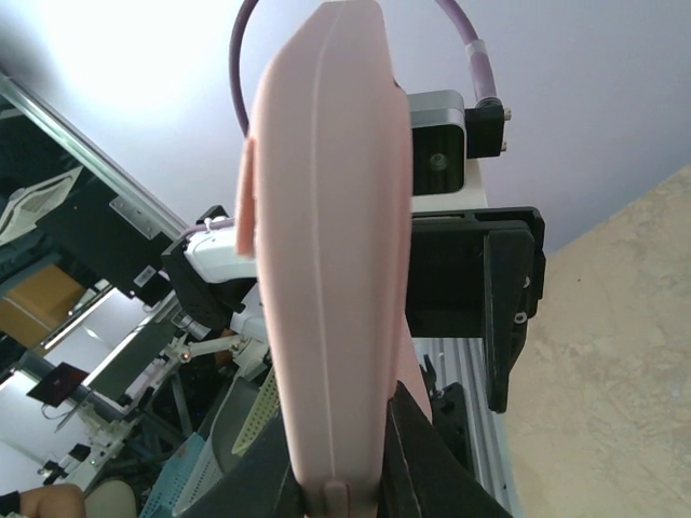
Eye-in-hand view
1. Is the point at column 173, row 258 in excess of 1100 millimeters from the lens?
No
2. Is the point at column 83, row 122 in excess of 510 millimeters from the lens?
Yes
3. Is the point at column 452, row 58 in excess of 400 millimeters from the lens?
Yes
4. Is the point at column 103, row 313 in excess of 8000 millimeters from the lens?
No
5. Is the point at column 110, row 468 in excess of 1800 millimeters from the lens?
Yes
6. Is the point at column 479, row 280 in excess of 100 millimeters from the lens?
Yes
